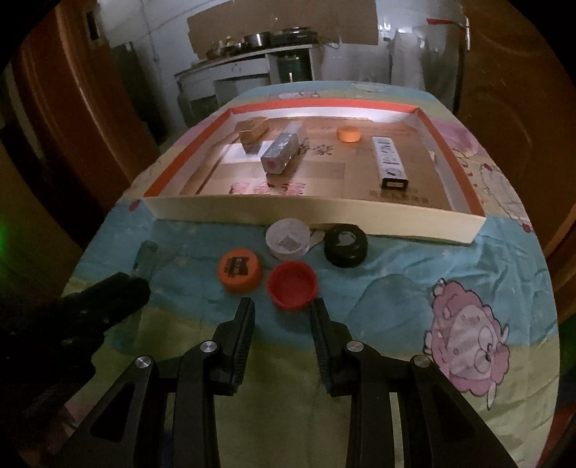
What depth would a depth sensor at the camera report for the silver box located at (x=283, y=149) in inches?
8.1in

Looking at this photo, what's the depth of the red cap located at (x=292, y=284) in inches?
5.5in

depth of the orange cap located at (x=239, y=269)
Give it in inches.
5.7in

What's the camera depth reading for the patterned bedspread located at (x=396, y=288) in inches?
5.0in

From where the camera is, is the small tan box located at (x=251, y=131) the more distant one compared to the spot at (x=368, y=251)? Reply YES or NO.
YES

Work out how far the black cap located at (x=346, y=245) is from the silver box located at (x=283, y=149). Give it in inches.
4.8in

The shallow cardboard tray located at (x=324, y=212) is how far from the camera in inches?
5.9in

